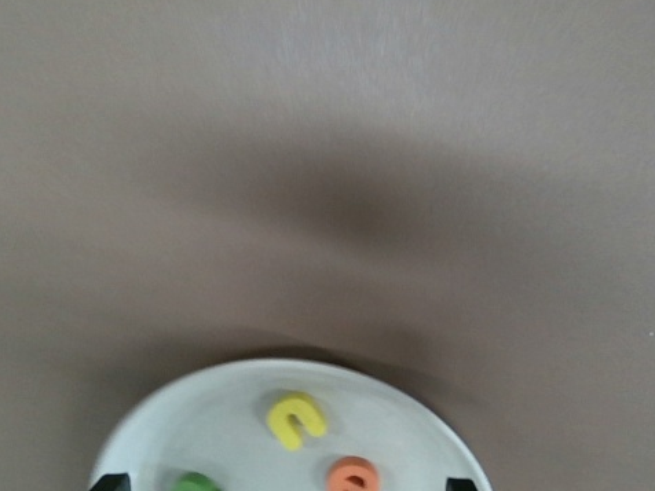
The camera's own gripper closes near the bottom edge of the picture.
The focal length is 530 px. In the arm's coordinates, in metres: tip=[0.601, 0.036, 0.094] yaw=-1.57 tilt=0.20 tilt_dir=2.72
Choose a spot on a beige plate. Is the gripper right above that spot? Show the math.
Beige plate: at (421, 438)
Where the gripper would land: (317, 371)
Error right in the picture ≈ 0.049 m
Error up in the picture ≈ -0.034 m
Picture right, in the arm's axes = (cos(yaw), sin(yaw)) = (cos(-1.57), sin(-1.57)) = (0.001, -1.000)
Picture up, in the arm's axes = (-sin(yaw), cos(yaw)) = (1.000, 0.001)
Move = error right * picture right + error up * picture up = 0.049 * (0.001, -1.000) + (-0.034) * (1.000, 0.001) = (-0.034, -0.049) m
Target = tip + move = (0.601, 0.036) + (-0.034, -0.049) = (0.567, -0.013) m
Distance to move = sqrt((-0.034)^2 + (-0.049)^2) = 0.060 m
Lined up (within 0.02 m)? 0.060 >= 0.02, so no
